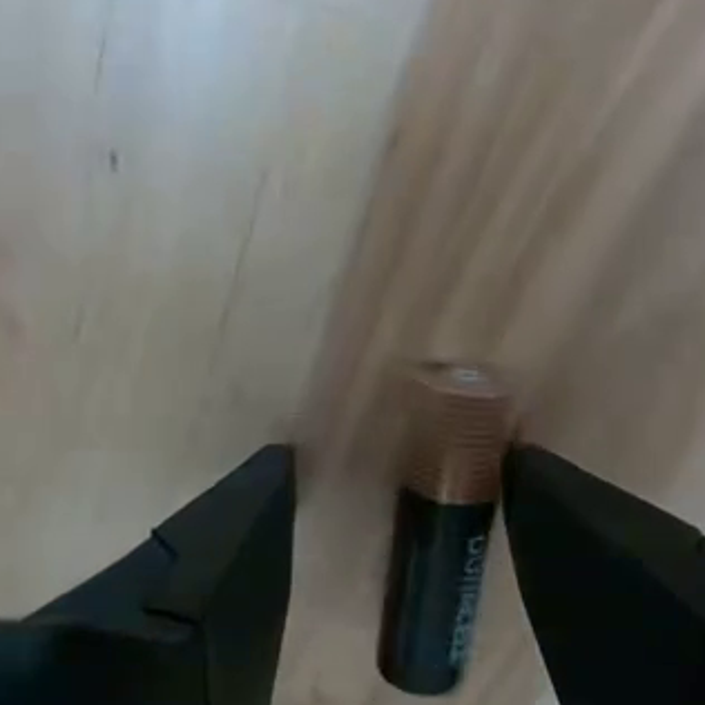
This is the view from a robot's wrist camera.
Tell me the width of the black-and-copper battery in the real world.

14 millimeters

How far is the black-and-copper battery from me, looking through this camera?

104 millimeters

